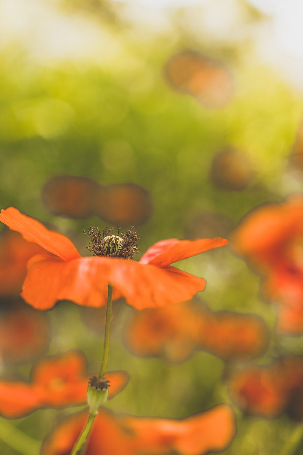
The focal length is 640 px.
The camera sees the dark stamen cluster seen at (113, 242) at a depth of 7.9 inches.
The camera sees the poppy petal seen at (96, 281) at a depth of 6.1 inches.
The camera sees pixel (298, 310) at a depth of 11.8 inches.
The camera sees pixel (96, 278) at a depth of 6.1 inches.
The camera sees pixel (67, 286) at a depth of 6.0 inches.
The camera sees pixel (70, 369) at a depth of 10.5 inches.
